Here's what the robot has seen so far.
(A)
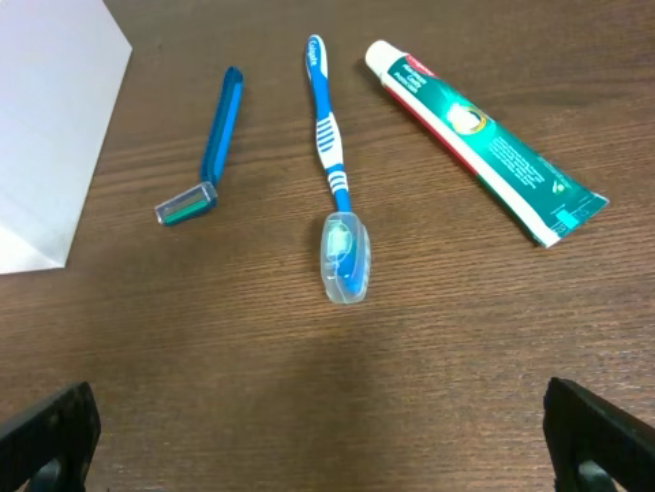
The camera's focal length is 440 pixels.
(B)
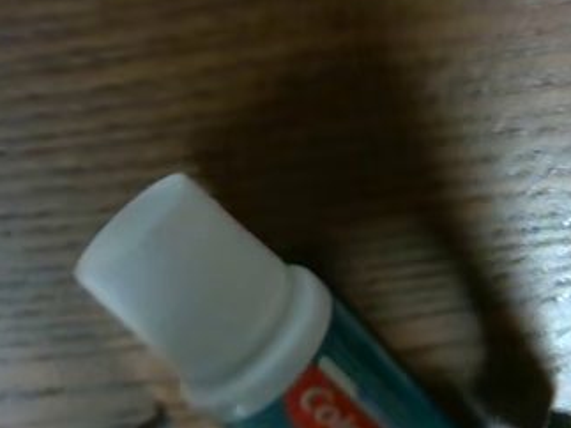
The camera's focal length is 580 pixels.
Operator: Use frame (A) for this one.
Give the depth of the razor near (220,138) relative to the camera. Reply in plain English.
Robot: I'd say 253 millimetres.
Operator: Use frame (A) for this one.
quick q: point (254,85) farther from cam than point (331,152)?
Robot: yes
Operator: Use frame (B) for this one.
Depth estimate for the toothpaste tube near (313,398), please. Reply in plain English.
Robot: Roughly 64 millimetres.
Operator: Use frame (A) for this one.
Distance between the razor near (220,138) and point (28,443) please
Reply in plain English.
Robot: The distance is about 205 millimetres.
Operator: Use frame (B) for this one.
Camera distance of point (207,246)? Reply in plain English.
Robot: I'd estimate 62 millimetres.
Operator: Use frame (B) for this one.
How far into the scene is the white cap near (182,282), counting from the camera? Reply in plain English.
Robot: The camera is 61 millimetres from the white cap near (182,282).
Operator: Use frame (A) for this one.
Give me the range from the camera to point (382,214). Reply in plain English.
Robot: It's about 219 millimetres away.
